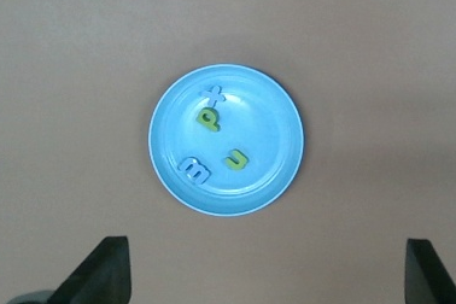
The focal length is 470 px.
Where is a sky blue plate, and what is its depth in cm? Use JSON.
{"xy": [227, 130], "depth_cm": 62.2}
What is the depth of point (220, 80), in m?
0.61
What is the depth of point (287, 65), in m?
0.62
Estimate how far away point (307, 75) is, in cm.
62.6
